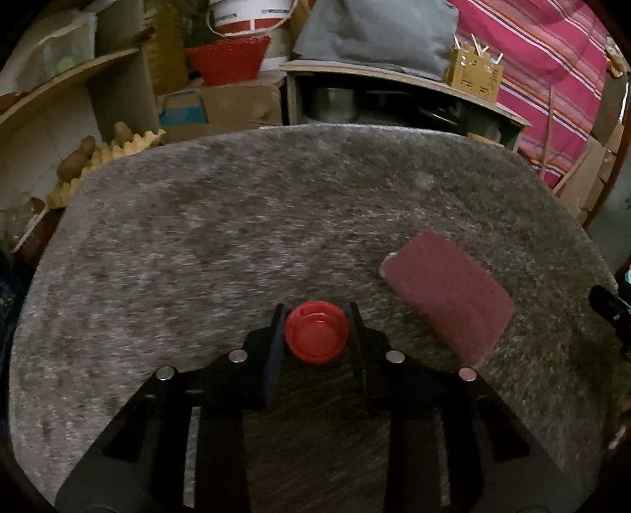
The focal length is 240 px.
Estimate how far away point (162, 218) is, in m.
0.17
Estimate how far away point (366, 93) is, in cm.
65.4
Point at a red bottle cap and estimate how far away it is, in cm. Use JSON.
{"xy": [316, 331], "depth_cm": 10.3}
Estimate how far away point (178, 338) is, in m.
0.12
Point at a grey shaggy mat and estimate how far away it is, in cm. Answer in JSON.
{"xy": [236, 236], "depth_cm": 16.4}
